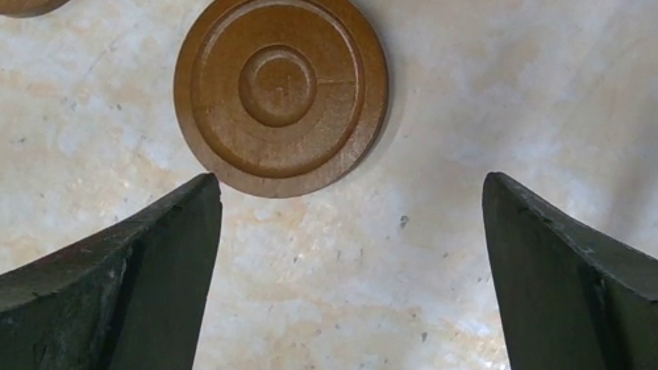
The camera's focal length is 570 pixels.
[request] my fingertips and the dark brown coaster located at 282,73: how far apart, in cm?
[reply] 14.6
